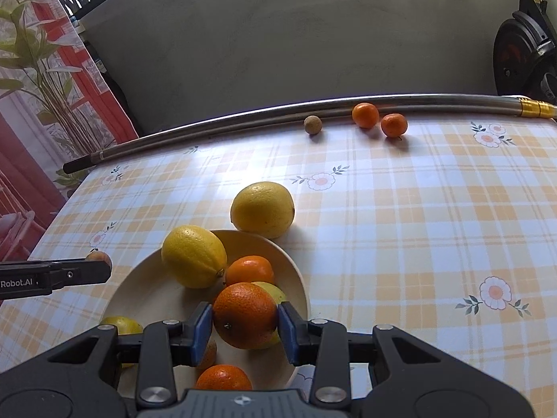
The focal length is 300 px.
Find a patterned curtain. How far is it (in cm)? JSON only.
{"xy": [5, 91], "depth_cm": 60.0}
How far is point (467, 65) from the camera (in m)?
0.92
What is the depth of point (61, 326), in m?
0.32
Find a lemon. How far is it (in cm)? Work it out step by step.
Location: (194, 256)
Opposite edges: (170, 232), (218, 280)
Size in pixels = √((218 − 170)² + (280 − 232)²) = 68 px
Real size ≈ 6.0 cm
Depth = focal length × real size / size in pixels = 300 × 6.0 / 68 = 26.5 cm
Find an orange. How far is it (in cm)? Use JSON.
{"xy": [245, 315], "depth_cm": 13.2}
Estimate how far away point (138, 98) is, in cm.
158.1
